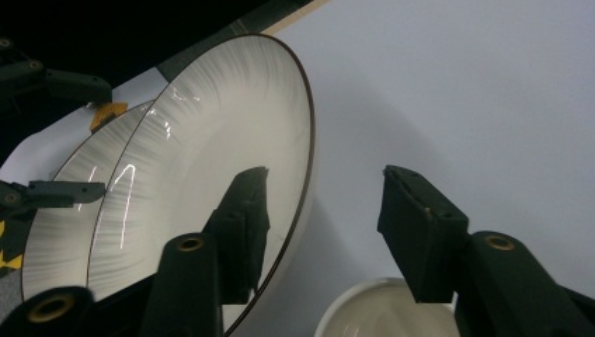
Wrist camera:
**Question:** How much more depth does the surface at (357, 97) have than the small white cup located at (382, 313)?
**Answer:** 0.103m

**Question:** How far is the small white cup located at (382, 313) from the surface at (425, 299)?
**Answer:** 0.066m

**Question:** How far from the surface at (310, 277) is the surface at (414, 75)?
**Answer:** 0.167m

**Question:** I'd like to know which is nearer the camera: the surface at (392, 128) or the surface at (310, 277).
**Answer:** The surface at (310, 277)

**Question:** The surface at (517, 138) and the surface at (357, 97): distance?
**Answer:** 0.110m

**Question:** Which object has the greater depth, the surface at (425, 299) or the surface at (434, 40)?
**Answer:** The surface at (434, 40)

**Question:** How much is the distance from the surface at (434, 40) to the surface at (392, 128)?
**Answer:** 0.088m

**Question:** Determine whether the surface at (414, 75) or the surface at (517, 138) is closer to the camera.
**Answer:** The surface at (517, 138)

